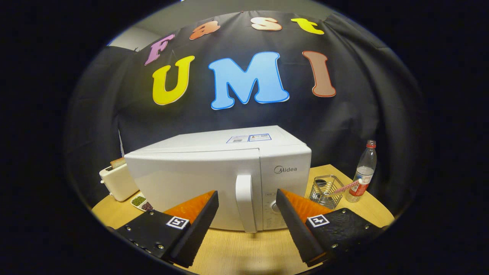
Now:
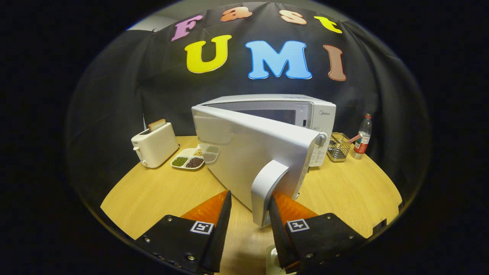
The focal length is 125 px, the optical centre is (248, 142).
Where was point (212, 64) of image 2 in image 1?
[174, 93]
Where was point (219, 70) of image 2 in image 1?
[181, 101]
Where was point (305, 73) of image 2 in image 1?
[280, 94]
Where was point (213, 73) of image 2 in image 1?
[176, 105]
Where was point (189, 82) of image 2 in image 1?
[155, 114]
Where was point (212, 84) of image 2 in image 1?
[175, 116]
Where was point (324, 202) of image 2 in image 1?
out of view
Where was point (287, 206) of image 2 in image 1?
on the gripper
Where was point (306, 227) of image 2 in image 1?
on the gripper
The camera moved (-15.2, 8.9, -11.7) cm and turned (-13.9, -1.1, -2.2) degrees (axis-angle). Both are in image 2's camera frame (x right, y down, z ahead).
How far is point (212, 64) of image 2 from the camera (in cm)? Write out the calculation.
Match in image 1: (174, 93)
Lens distortion: too large to triangulate
Depth ~ 56.9 cm
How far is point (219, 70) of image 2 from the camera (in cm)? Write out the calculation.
Match in image 1: (181, 101)
Lens distortion: too large to triangulate
Depth ~ 58.8 cm
